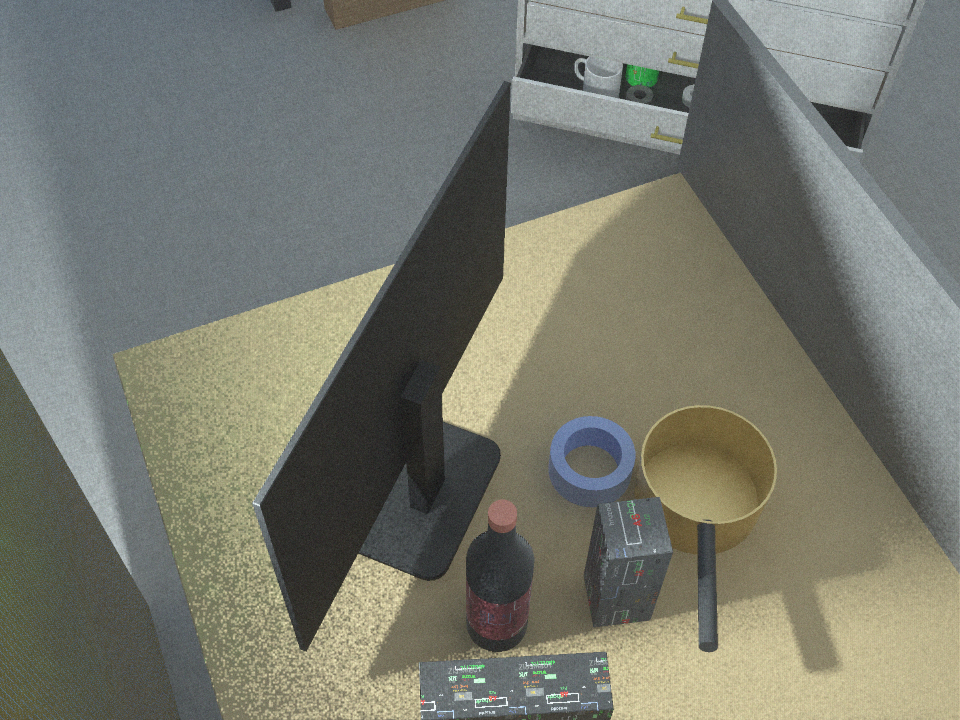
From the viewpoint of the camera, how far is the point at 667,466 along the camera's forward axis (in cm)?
159.4

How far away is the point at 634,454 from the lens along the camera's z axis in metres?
1.55

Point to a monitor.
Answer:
(397, 406)

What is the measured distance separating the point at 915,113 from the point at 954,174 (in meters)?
0.22

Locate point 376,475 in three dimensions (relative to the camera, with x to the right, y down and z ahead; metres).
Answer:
(-0.117, 0.131, 1.348)

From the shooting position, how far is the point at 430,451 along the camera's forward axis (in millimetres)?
1440

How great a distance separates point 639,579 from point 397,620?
0.32 m

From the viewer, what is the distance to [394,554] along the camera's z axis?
1.51 meters

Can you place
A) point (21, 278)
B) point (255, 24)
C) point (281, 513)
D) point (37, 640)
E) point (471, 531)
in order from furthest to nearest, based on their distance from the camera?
point (255, 24) > point (21, 278) > point (471, 531) > point (37, 640) > point (281, 513)

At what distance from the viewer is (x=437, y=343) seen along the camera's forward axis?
4.611ft

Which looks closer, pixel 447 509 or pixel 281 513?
pixel 281 513

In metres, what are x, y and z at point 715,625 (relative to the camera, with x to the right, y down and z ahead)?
(0.267, 0.301, 1.348)

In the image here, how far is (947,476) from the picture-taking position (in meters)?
1.47

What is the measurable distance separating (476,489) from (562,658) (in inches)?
16.44

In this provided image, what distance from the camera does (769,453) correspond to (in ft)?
4.95

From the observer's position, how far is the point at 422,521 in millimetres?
1539

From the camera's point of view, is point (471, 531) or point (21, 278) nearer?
point (471, 531)

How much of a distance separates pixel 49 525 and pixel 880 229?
1.10 metres
